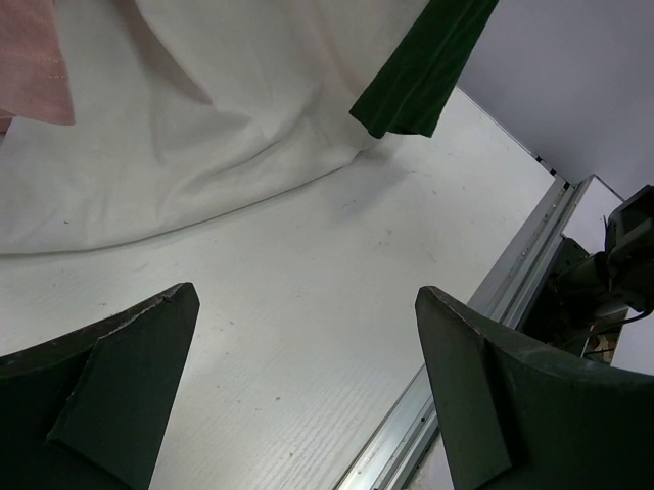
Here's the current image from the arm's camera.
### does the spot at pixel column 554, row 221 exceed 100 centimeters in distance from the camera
no

